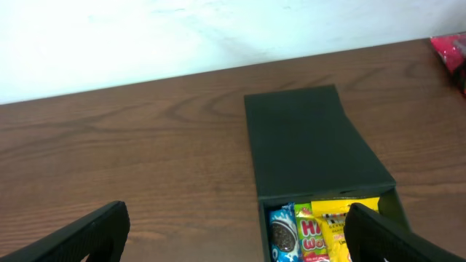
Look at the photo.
Query: After the wrist spins the camera 360 degrees about its viewing axis, where does the yellow packet at pixel (330,210) appear, left or right?
Result: Right
Query: Which side should I shove the box at pixel (317,164) from, left or right, so it slides out of the frame across the more distant side edge?
Result: Right
